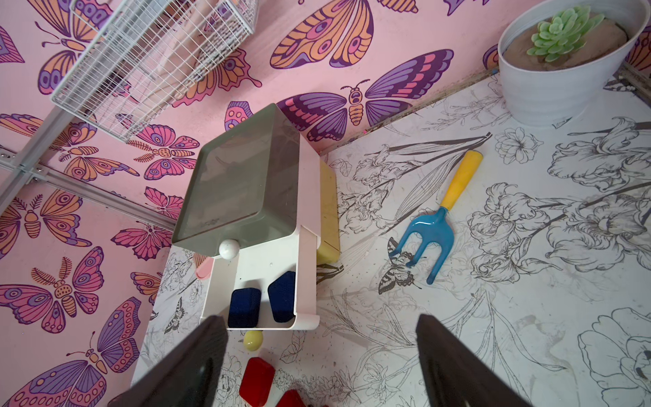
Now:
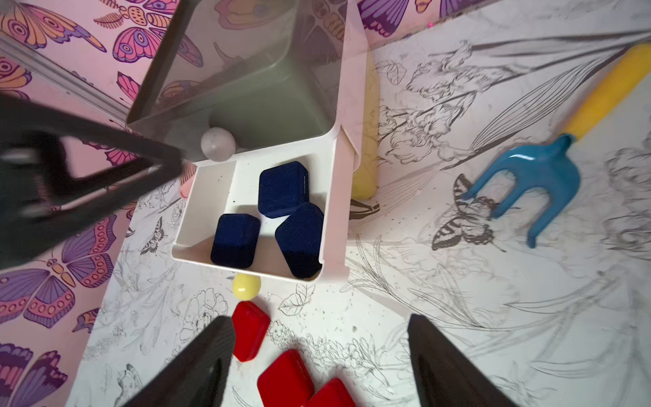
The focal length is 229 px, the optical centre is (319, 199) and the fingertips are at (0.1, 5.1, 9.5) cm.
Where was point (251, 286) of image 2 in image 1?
[256, 340]
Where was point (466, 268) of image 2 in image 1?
[400, 304]
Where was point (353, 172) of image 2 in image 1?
[316, 249]
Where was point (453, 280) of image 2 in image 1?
[393, 314]
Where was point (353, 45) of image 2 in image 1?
[306, 171]
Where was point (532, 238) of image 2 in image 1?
[433, 277]
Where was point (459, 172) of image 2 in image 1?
[390, 236]
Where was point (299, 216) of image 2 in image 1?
[283, 283]
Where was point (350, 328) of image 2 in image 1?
[332, 364]
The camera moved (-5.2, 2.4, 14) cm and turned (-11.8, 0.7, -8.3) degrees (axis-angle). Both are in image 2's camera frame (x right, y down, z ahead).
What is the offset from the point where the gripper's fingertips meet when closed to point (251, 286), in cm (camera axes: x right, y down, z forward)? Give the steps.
Same point in image 1: (256, 340)
Lens distortion: small, but non-square pixels can throw off triangulation
Depth by eye ~ 23.1 cm
Right of the camera ~ -6.9 cm
Down from the camera ~ 8.2 cm
Offset = (right, down, depth) - fingertips = (-6.9, 8.2, 23.1) - (0.1, 5.1, 9.5) = (-7.0, 3.1, 13.6) cm
If I closed now, would that point be between the fingertips? no
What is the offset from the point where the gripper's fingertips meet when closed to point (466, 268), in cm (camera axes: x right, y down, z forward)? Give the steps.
Same point in image 1: (400, 304)
Lens distortion: small
Corrected for the turn = (400, 304) rotated by (11.8, -0.7, 8.3) degrees = (380, 260)
Parallax in x = 380 - 466 = -86 px
Pixels from centre = 380 - 319 = 61 px
Depth = (focal length * move right - pixels from centre * move ahead) / parallax = (229 * (-5.2) - 61 * 14) / (-86) = (-1190.8 - 854) / (-86) = -2044.8 / (-86) = 23.8 cm
Right of the camera ~ 15.3 cm
Down from the camera ~ 6.7 cm
Offset = (right, down, depth) - fingertips = (15.3, 6.7, 23.8) - (0.1, 5.1, 9.5) = (15.2, 1.6, 14.3) cm
If I closed now, would that point be between the fingertips? no
